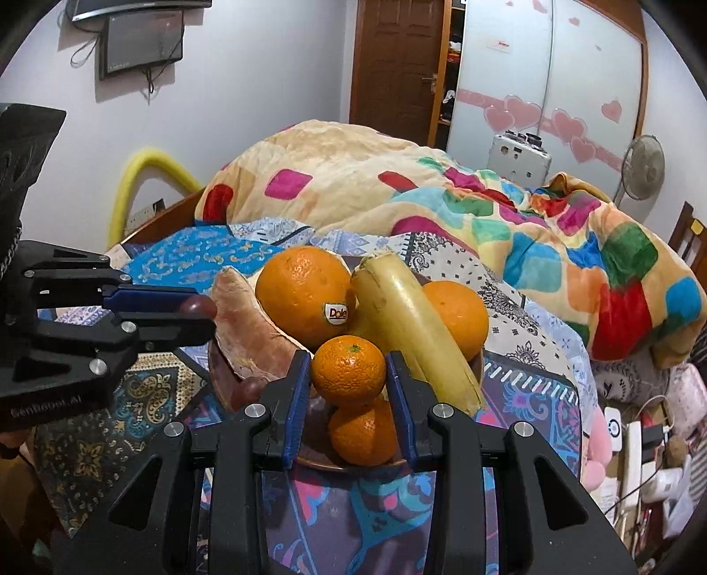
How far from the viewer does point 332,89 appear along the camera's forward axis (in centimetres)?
201.0

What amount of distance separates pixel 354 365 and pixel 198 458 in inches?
2.69

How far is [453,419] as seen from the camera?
0.236ft

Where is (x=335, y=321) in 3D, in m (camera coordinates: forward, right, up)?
(0.162, -0.006, -0.017)

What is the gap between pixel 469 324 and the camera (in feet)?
0.517

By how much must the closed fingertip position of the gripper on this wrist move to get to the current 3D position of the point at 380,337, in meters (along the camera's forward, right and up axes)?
(0.012, 0.017, 0.013)

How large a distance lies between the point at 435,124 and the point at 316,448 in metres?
1.984

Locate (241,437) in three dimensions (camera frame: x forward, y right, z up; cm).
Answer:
(6.5, -2.9, -4.0)

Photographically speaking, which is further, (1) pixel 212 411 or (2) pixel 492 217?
(2) pixel 492 217

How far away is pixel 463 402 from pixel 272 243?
0.379 m

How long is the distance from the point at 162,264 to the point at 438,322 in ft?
0.985

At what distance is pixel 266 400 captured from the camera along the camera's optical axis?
85 millimetres

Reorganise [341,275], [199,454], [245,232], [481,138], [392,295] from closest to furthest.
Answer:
[199,454] < [392,295] < [341,275] < [245,232] < [481,138]

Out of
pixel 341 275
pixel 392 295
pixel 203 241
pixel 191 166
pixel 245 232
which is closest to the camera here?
pixel 392 295

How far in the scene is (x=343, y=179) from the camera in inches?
20.24

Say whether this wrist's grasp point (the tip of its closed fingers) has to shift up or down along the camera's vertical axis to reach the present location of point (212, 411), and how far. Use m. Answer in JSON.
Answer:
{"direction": "down", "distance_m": 0.040}

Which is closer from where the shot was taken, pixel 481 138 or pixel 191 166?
pixel 191 166

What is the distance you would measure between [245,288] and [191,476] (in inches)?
4.60

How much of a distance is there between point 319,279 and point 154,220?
60.0cm

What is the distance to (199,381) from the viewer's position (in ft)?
0.546

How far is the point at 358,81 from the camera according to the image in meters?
2.033

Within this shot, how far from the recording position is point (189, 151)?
108.1cm

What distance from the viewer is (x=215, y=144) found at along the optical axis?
1.220m

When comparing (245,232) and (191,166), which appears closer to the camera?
(245,232)

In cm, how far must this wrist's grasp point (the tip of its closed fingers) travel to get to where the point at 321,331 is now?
3.6

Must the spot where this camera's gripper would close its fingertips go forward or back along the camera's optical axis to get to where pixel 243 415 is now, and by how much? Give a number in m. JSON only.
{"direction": "back", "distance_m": 0.055}

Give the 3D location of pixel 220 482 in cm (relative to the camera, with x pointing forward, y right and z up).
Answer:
(4.8, -3.0, -4.5)
